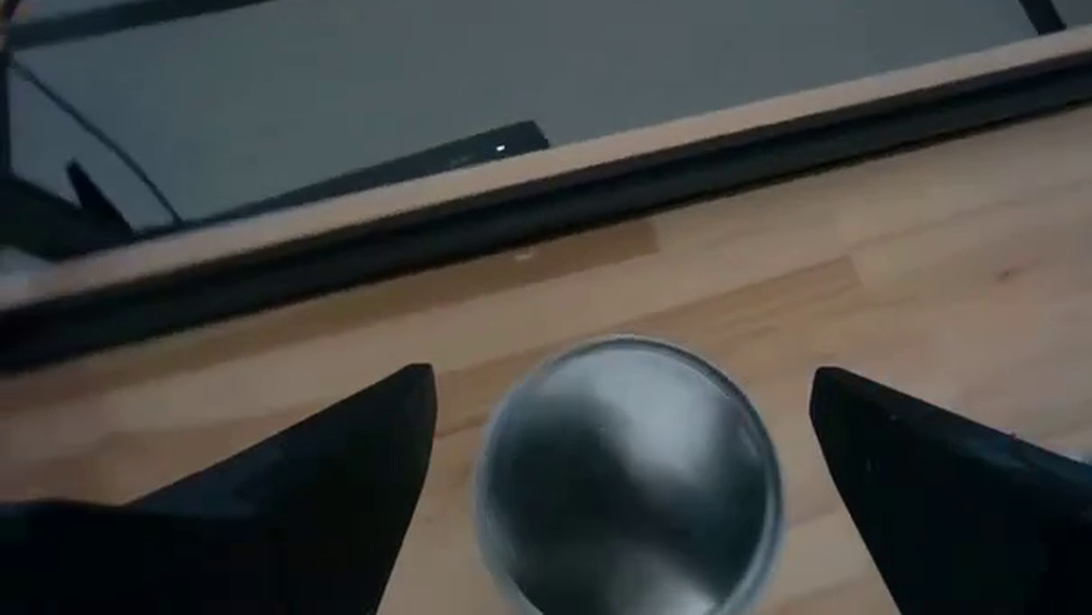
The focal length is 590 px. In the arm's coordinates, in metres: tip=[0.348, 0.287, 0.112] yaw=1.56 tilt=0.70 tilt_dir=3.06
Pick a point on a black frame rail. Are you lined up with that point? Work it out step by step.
Black frame rail: at (536, 231)
Going straight down, the gripper lands at: (591, 452)
Offset right in the image: about -0.022 m
Offset up in the image: about 0.087 m
Image right, in the arm's axes = (cos(yaw), sin(yaw)) = (cos(1.56), sin(1.56)) = (0.011, 1.000)
Image up, in the arm's axes = (-sin(yaw), cos(yaw)) = (-1.000, 0.011)
Move = offset right * image right + offset up * image up = -0.022 * (0.011, 1.000) + 0.087 * (-1.000, 0.011) = (-0.087, -0.021) m
Goal = tip + move = (0.348, 0.287) + (-0.087, -0.021) = (0.261, 0.266) m
Distance to move = sqrt((-0.087)^2 + (-0.021)^2) = 0.089 m
Lined up (within 0.02 m)? 0.089 >= 0.02, so no
